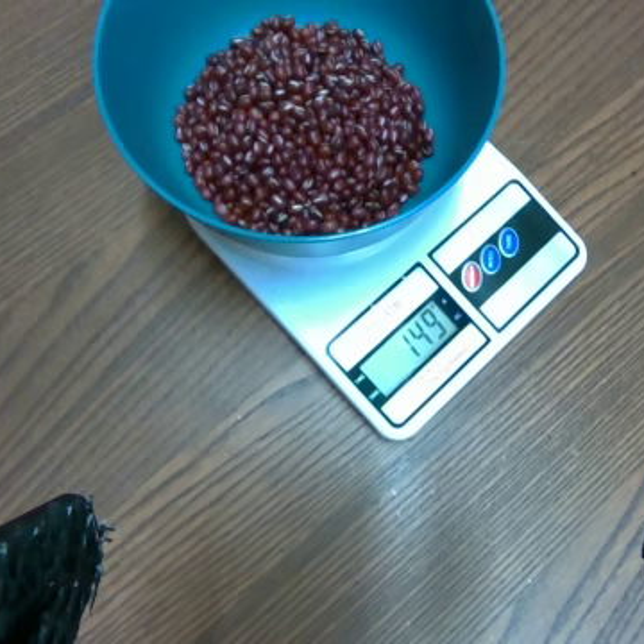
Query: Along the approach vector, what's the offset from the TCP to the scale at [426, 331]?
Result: approximately 19.4 centimeters
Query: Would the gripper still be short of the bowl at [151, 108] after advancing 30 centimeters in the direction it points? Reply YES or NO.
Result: NO
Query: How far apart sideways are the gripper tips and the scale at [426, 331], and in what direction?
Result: right: 2.2 centimeters
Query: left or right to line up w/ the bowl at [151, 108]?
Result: left
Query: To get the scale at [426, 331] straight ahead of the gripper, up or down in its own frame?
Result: down
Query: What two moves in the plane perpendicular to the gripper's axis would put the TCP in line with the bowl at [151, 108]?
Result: left: 10.6 centimeters, up: 4.5 centimeters
